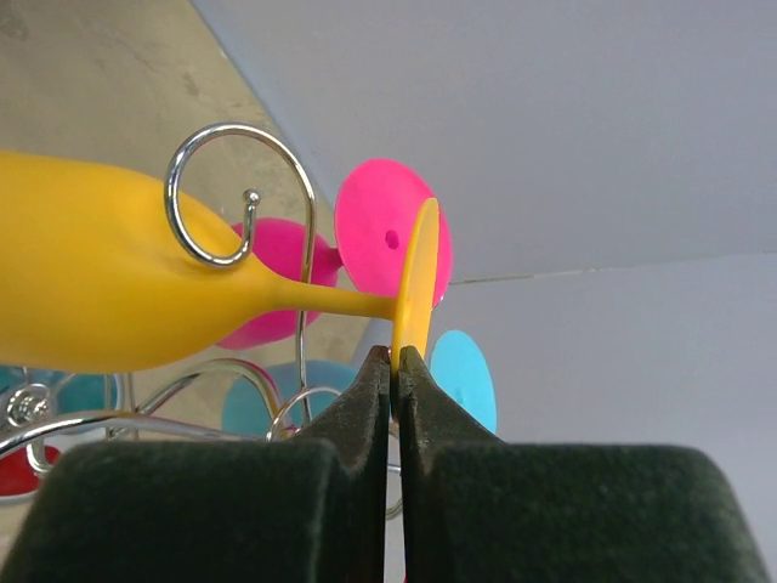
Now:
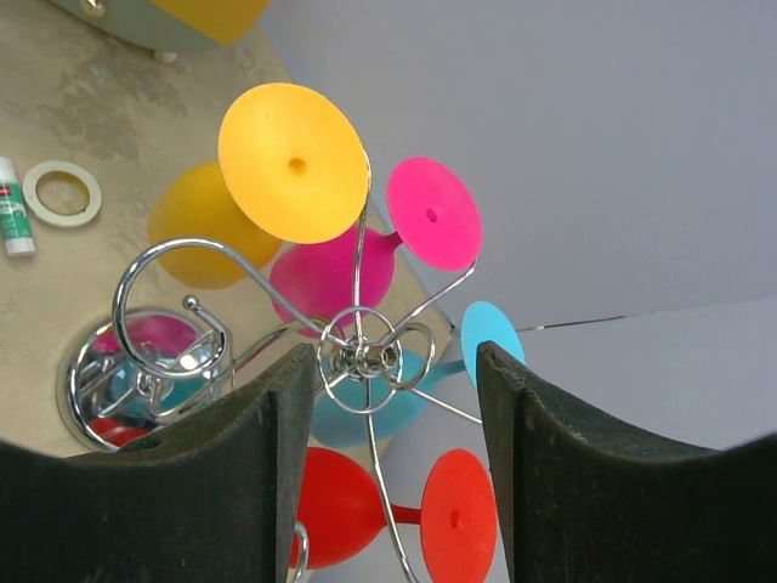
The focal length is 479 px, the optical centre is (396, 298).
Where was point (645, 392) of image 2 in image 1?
[586, 360]
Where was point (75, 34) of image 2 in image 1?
out of view
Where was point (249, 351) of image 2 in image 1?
[156, 399]
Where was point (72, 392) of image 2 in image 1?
out of view
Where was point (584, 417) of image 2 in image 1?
on the gripper
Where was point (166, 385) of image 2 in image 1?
[49, 414]
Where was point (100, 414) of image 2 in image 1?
out of view
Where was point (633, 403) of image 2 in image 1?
[574, 372]
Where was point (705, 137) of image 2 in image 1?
[670, 96]
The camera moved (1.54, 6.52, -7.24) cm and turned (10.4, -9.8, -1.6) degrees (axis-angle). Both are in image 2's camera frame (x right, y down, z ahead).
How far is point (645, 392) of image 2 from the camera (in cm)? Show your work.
Match in image 1: (586, 360)
Lens distortion: small
Corrected for the turn = (586, 360) rotated by (-10.4, 9.8, 1.6) degrees = (697, 469)
Parallax in y = 469 - 392 = 77 px
Pixels from centre = 469 - 298 = 171 px
Depth = (focal length · move down - pixels from centre · move ahead) / parallax = (479 · 6.52 - 171 · (-7.24)) / 77 = (3123.08 - (-1238.04)) / 77 = 4361.12 / 77 = 56.6 cm
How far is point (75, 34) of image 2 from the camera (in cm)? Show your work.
Match in image 1: out of view, so can't triangulate
Estimated depth ≈ 47.0 cm
